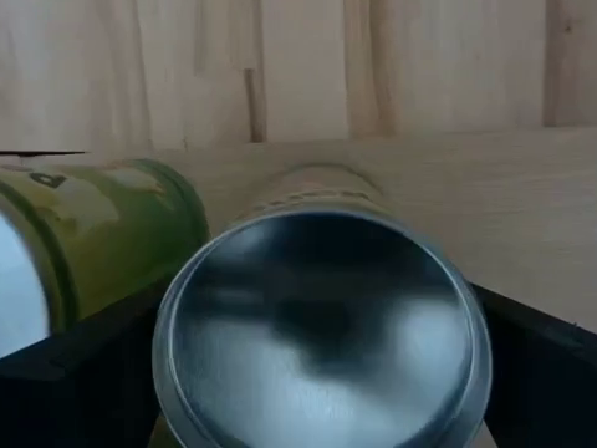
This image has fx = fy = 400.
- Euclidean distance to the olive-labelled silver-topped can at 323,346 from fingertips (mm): 30
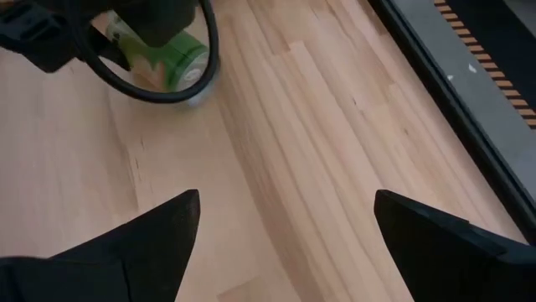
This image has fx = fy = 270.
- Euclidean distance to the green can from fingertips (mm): 212
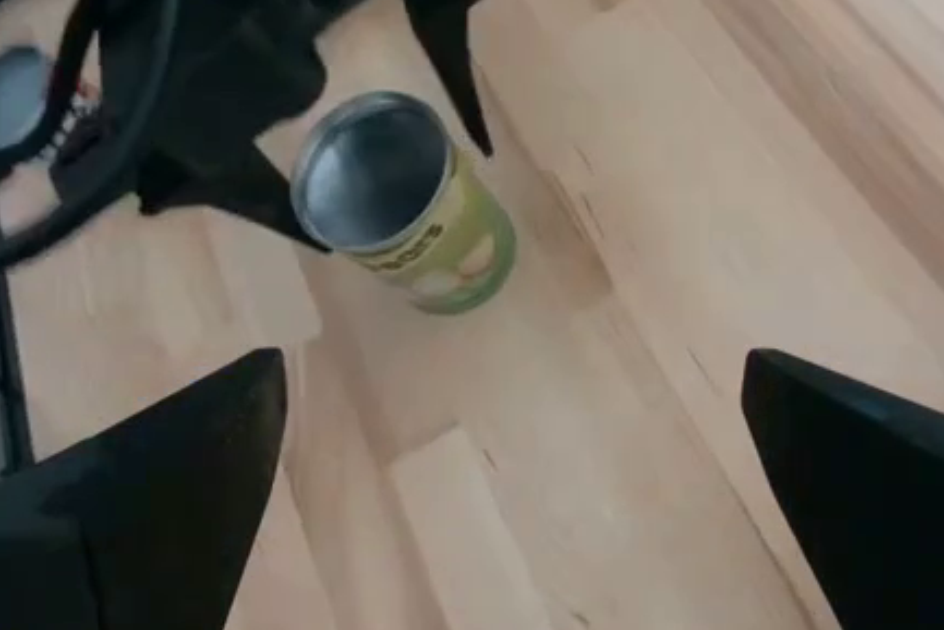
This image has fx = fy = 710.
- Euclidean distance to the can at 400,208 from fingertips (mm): 170
